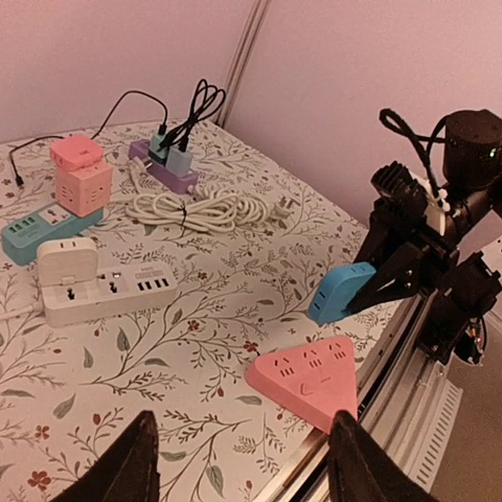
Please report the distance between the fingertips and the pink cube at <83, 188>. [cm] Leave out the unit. 40
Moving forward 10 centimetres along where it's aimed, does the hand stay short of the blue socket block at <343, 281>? yes
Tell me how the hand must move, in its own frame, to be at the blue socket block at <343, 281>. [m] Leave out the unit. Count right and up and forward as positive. (0.08, -0.06, 0.18)
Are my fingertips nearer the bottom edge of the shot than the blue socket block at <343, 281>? yes
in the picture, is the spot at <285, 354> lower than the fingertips no
